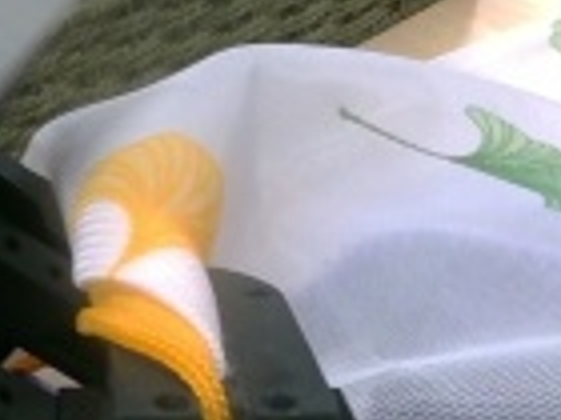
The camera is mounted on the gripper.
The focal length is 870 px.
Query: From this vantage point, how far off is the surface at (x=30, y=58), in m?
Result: around 0.105 m
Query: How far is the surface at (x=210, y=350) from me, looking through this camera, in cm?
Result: around 9.1 cm
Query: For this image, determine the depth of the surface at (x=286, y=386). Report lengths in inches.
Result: around 3.3 in
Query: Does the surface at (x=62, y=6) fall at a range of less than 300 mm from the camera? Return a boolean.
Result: true
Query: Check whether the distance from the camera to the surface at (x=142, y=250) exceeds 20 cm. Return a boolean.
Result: false
